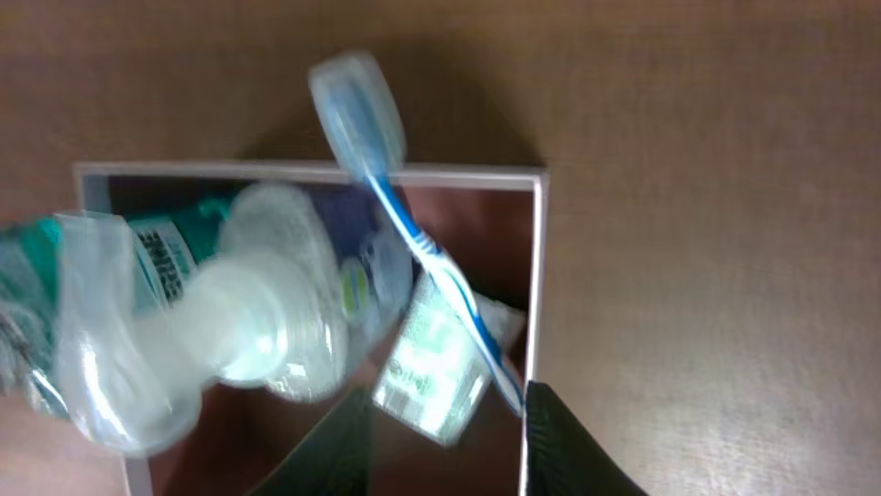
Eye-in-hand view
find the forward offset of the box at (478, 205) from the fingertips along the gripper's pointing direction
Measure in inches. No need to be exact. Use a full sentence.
For the fingertips to be even with the box, the arm must advance 6 in.
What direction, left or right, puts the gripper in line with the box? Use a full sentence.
From the hand's current position, the box is to the right.
